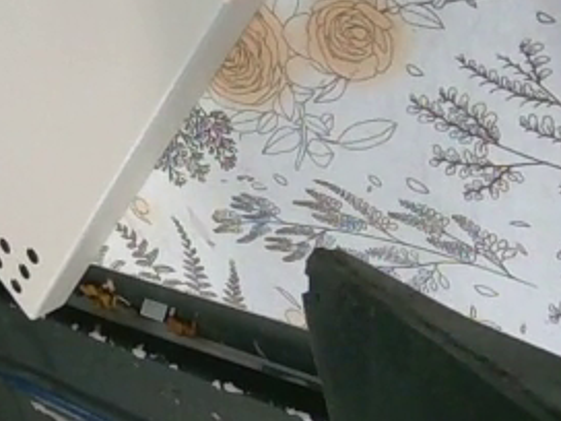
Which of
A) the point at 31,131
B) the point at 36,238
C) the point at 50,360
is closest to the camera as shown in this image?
the point at 31,131

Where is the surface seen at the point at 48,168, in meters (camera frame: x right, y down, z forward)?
(-0.091, -0.016, 0.344)

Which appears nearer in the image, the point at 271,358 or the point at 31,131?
the point at 31,131

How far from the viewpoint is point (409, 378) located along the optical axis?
0.375 feet

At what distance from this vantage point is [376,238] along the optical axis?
0.297m

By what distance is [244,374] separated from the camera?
0.386 meters

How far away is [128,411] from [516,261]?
9.18 inches

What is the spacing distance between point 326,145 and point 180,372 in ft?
0.492

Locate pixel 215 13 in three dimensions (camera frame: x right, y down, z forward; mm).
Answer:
(-19, -57, 258)

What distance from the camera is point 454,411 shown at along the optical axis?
10.2 centimetres

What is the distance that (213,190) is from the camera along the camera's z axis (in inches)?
12.83

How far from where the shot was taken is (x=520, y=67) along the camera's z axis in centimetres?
24.3

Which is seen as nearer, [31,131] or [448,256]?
[448,256]

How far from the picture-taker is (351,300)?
5.24 inches

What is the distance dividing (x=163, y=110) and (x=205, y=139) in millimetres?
27

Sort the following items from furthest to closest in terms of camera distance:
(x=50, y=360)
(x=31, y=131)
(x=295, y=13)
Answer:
(x=50, y=360) → (x=31, y=131) → (x=295, y=13)

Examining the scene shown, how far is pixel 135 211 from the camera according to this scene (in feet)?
1.171

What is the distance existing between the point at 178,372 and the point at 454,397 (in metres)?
0.302

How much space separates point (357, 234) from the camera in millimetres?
301

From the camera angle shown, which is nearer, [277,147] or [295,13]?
[295,13]

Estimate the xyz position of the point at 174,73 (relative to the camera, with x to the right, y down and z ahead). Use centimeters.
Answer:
(-3.3, -4.3, 27.8)

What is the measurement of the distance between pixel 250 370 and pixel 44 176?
0.120 metres

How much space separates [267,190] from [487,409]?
0.219 meters
